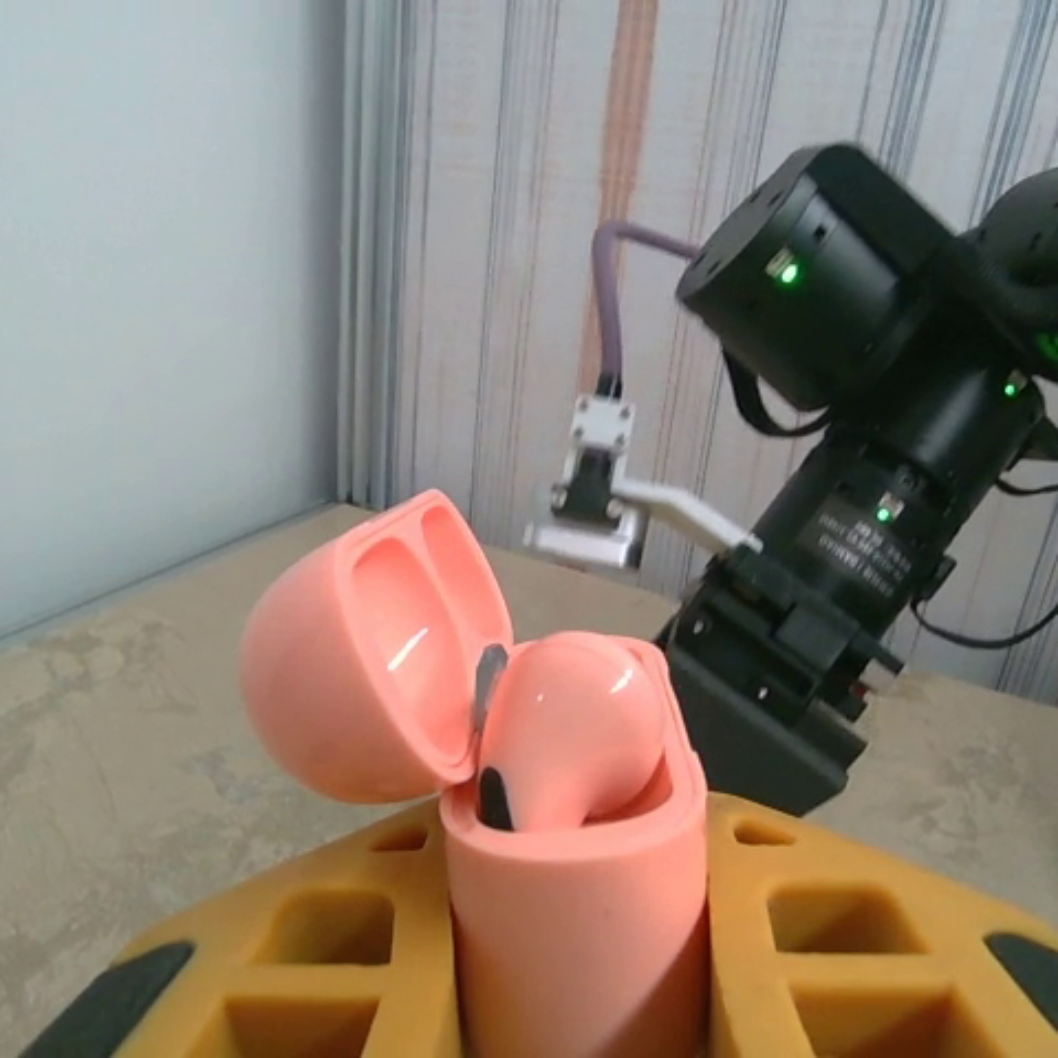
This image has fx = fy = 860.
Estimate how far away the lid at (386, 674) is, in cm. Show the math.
True size: about 2.3 cm
Edges: (323, 548), (443, 788)
Size in the image = sqrt((443 - 323)^2 + (788 - 548)^2) = 268 px
Distance from the camera = focal length * true size / size in the image = 860 * 2.3 / 268 = 7.4 cm
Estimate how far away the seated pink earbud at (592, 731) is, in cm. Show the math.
True size: about 1.6 cm
Edges: (483, 731), (662, 731)
Size in the image = 662 - 483 = 179 px
Distance from the camera = focal length * true size / size in the image = 860 * 1.6 / 179 = 7.7 cm
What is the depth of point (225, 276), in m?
0.79
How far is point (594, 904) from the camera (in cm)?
6.5
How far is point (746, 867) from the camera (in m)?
0.08
